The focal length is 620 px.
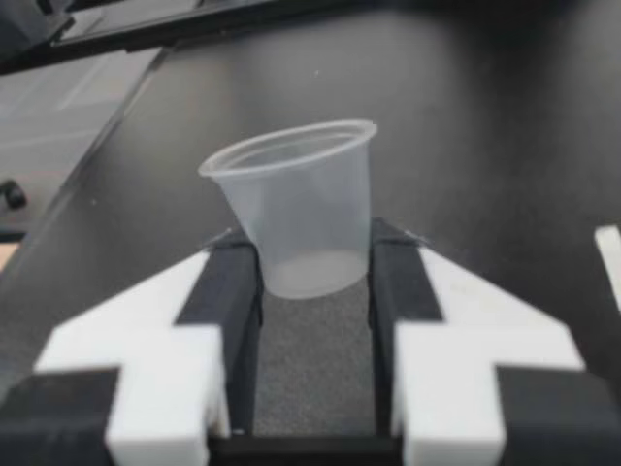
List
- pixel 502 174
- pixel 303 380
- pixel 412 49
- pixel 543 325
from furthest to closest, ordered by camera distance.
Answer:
pixel 412 49 → pixel 502 174 → pixel 303 380 → pixel 543 325

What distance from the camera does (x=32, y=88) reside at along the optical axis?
2.792m

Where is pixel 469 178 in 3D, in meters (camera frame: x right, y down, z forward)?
(0.082, -0.032, 0.314)

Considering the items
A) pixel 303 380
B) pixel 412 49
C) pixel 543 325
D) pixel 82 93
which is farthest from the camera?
pixel 82 93

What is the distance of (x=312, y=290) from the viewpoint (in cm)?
10.6

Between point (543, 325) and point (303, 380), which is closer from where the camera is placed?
point (543, 325)

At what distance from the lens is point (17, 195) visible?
204.5cm

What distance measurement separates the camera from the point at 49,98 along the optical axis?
8.973 ft

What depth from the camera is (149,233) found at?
1.136 feet

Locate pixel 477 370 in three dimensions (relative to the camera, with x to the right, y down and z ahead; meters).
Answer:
(0.017, 0.013, 0.063)

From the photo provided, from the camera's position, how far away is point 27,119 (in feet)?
8.828

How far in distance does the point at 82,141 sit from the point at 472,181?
7.437ft

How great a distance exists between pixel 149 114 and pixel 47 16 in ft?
1.003

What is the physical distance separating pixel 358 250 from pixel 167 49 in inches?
21.51

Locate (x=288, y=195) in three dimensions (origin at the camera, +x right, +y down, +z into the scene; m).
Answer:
(-0.003, -0.007, 0.098)

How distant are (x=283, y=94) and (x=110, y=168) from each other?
0.134m

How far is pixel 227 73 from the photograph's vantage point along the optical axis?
511 mm

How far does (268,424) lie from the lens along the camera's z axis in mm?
224

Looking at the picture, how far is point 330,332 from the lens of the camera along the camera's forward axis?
255 millimetres

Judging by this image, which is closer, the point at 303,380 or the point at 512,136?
the point at 303,380

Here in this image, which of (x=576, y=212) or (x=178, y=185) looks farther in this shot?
(x=178, y=185)

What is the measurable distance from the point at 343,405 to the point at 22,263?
22.9 cm

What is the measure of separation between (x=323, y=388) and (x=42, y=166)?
228.5 centimetres
